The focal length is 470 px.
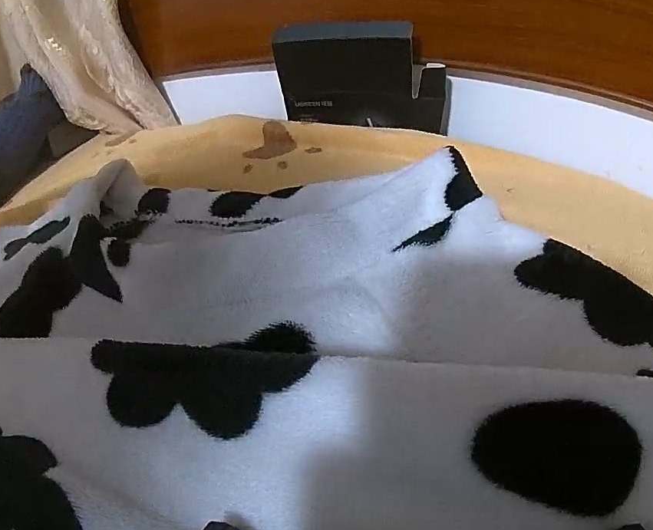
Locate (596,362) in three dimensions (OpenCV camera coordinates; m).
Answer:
(0.085, 0.028, 0.131)

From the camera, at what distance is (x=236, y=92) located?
0.416 metres

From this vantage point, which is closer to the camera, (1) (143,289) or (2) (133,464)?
(2) (133,464)

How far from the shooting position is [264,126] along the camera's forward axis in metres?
0.348

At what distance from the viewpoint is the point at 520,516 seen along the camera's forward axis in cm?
9.0

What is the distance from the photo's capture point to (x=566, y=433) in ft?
0.324

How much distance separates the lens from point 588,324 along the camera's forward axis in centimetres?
14.3

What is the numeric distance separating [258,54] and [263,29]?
0.026m

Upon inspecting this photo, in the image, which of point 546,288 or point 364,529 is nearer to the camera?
point 364,529

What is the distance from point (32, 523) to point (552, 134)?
0.320 m

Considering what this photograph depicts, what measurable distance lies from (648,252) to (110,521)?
24.7cm

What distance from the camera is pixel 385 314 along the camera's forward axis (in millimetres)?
161

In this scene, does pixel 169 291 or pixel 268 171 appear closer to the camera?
pixel 169 291

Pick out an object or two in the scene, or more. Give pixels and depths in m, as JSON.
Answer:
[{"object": "wooden rail", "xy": [648, 10], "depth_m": 0.184}, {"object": "black box", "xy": [349, 79], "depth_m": 0.308}]

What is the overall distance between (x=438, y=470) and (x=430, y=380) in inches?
0.94

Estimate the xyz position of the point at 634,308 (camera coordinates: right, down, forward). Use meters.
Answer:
(0.110, 0.011, 0.146)

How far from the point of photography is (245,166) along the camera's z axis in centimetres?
32.2

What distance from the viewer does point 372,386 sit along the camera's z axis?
11.8 centimetres
